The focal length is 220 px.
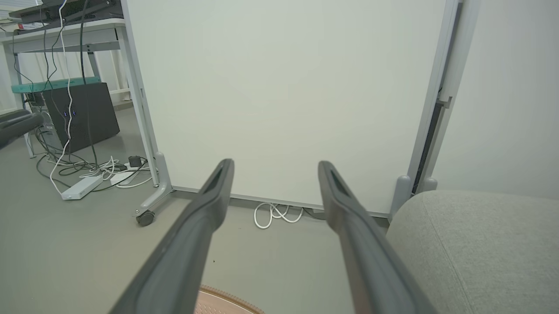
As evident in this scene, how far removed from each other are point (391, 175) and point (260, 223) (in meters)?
0.526

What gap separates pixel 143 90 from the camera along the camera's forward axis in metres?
0.829

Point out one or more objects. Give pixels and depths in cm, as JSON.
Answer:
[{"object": "power strip", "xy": [82, 188], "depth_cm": 107.0}, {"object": "computer tower", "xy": [81, 115], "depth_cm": 157.5}]

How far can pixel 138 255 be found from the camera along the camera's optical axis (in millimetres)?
731

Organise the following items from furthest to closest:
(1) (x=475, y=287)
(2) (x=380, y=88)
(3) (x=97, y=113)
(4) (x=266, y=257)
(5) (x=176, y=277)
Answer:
(3) (x=97, y=113) > (4) (x=266, y=257) > (2) (x=380, y=88) > (1) (x=475, y=287) > (5) (x=176, y=277)

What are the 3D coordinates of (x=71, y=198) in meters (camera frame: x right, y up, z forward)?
(-1.013, -0.209, 1.016)

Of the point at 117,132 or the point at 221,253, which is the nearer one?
the point at 221,253

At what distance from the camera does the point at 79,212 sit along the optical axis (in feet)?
3.094

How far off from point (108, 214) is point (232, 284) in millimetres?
694

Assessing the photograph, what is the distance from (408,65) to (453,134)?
0.839 feet

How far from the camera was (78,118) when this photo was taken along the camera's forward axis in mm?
1559

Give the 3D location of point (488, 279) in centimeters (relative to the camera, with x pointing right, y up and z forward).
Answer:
(25.8, -15.2, 24.4)

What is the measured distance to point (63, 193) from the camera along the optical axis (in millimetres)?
1016

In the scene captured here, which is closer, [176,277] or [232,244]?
[176,277]

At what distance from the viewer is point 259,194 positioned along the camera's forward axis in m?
0.897

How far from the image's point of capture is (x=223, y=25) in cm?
66.0

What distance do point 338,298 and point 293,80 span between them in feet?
2.165

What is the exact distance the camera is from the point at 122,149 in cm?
166.5
